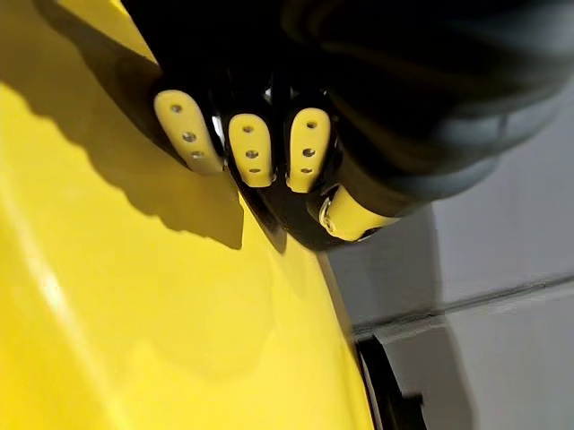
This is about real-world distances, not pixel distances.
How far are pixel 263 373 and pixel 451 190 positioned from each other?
3.58 inches

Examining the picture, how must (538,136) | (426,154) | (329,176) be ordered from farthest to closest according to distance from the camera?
(538,136)
(329,176)
(426,154)

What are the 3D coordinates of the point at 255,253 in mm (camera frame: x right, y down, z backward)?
(-20, 16, -136)

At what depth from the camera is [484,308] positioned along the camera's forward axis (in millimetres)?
786

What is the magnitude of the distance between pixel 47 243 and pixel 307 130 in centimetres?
6.8

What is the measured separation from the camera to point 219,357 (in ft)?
0.263

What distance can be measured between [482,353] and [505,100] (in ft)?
3.326

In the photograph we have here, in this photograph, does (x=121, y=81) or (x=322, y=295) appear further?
(x=322, y=295)

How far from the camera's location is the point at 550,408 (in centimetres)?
83.9

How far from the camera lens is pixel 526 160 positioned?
2.297ft

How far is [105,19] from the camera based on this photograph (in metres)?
0.075

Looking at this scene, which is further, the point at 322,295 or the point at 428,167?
the point at 322,295

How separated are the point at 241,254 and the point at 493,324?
950 mm

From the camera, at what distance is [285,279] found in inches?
6.65

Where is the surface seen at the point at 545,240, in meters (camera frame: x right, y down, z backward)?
(0.684, 0.052, -0.738)

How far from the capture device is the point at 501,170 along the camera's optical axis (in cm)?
70.9

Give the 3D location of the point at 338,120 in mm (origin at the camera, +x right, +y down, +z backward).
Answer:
(12, -27, -73)

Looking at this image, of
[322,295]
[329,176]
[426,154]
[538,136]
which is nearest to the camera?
[426,154]

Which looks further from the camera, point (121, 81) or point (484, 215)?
point (484, 215)

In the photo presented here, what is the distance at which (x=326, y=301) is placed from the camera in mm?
278

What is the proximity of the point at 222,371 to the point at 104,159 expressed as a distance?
0.066m

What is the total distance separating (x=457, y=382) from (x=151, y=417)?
3.435 ft

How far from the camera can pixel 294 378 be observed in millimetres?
134
